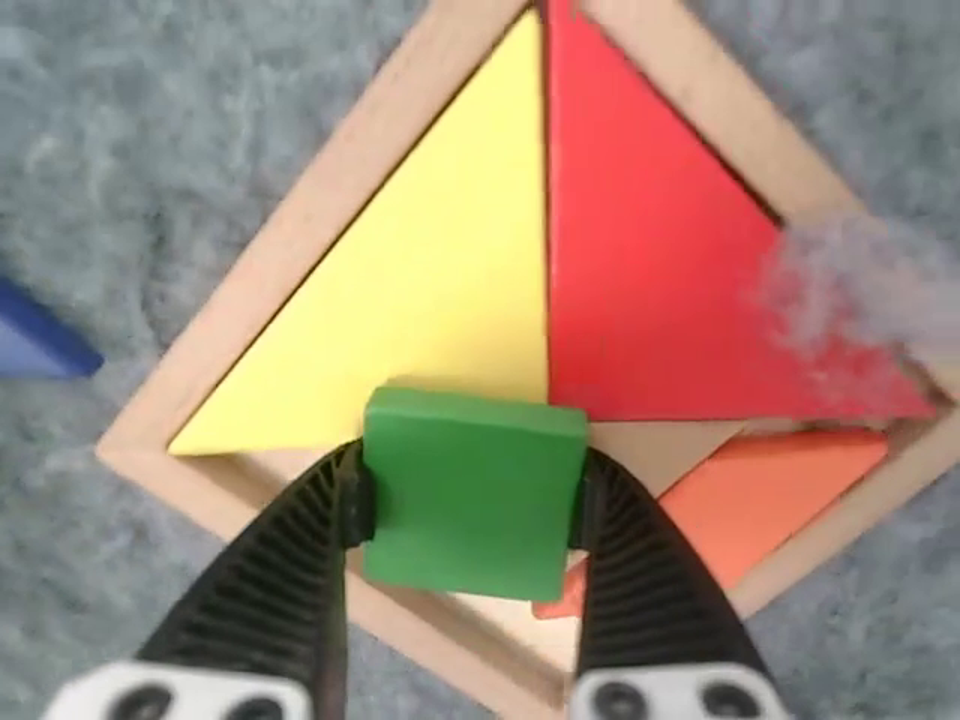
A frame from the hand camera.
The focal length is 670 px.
Input: More than 0.88 in wide: is that true of the green square? (yes/no)
Output: yes
Input: Camera-to-green square range (inches)? Round it. Number only.
Output: 4
Input: Next: the square wooden tray or the red triangle at pixel (662, 329), which is closer to the camera?
Output: red triangle
